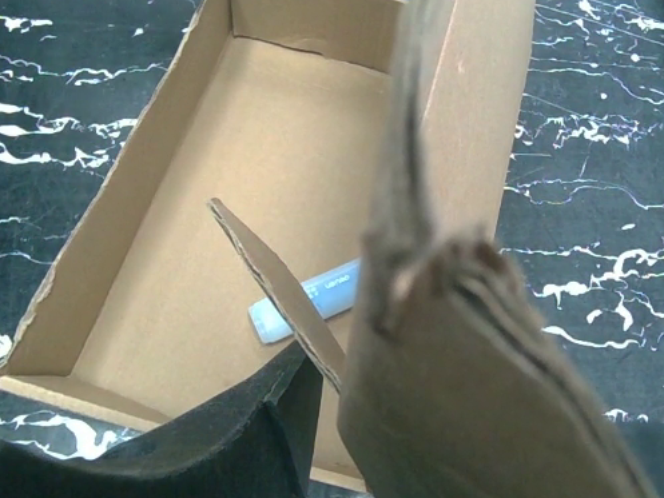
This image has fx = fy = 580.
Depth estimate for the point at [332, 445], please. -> 7.7 centimeters.
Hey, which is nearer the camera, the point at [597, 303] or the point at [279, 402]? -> The point at [279, 402].
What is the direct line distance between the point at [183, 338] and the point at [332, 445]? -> 25.2 centimeters.
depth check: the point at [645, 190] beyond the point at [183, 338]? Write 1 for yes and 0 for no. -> 1
